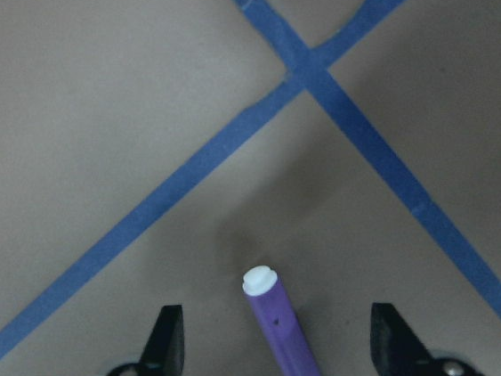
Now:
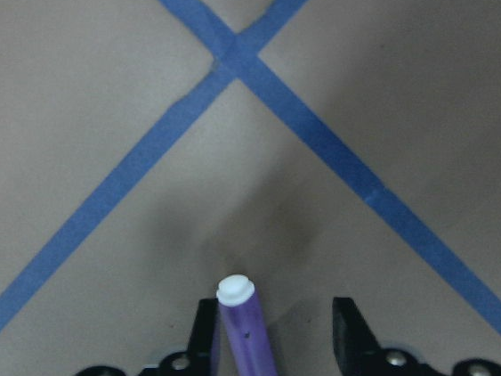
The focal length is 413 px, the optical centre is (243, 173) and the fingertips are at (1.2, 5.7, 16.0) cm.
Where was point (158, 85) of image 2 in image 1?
[232, 91]
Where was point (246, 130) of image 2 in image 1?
[308, 138]
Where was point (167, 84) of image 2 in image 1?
[240, 90]
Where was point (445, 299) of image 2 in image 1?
[476, 310]
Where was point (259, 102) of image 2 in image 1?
[323, 112]
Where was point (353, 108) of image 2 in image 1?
[411, 125]
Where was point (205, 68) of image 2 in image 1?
[277, 78]
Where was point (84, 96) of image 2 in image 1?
[160, 96]
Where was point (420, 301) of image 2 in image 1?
[453, 310]
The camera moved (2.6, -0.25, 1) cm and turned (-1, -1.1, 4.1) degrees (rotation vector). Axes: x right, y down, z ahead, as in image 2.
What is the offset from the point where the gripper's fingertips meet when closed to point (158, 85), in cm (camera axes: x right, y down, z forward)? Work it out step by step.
Match in image 1: (232, 91)
Lens distortion: small
Without the rotation = (232, 91) rotated by (1, 1.1, -4.1) degrees = (234, 84)
Disparity in x = 234 - 158 = 76 px
Pixels from centre = 234 - 243 = -9 px
Depth = (focal length * move right - pixels from centre * move ahead) / disparity = (413 * 2.6 - (-9) * 1) / 76 = (1073.8 - (-9)) / 76 = 1082.8 / 76 = 14.2 cm
Right of the camera = (x - centre x) * depth / focal length = (158 - 243) * 14.2 / 413 = -2.9 cm
Down from the camera = (y - centre y) * depth / focal length = (85 - 173) * 14.2 / 413 = -3.0 cm
Offset = (right, down, depth) - fingertips = (-2.9, -3.0, 14.2) - (1.2, 5.7, 16.0) = (-4.1, -8.7, -1.8) cm
Is that point where the fingertips would close? no
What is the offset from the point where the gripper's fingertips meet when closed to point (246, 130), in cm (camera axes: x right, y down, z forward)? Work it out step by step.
Match in image 1: (308, 138)
Lens distortion: small
Without the rotation = (308, 138) rotated by (1, 1.1, -4.1) degrees = (313, 126)
Disparity in x = 313 - 246 = 67 px
Pixels from centre = 313 - 243 = 70 px
Depth = (focal length * move right - pixels from centre * move ahead) / disparity = (413 * 2.6 - 70 * 1) / 67 = (1073.8 - 70) / 67 = 1003.8 / 67 = 15.0 cm
Right of the camera = (x - centre x) * depth / focal length = (246 - 243) * 15.0 / 413 = 0.1 cm
Down from the camera = (y - centre y) * depth / focal length = (130 - 173) * 15.0 / 413 = -1.6 cm
Offset = (right, down, depth) - fingertips = (0.1, -1.6, 15.0) - (1.2, 5.7, 16.0) = (-1.1, -7.3, -1.0) cm
Is that point where the fingertips would close? no
